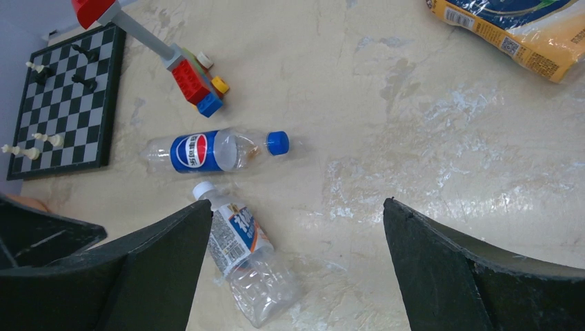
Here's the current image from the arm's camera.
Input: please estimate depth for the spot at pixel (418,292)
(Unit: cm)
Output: It's 10.8 centimetres away.
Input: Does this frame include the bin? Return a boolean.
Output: false
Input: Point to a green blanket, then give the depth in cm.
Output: I can't find the green blanket in this picture.
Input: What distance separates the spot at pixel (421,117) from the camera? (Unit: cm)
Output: Approximately 35.5 centimetres.
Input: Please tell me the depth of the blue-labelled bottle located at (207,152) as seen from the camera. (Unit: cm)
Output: The blue-labelled bottle located at (207,152) sits about 39.9 centimetres away.
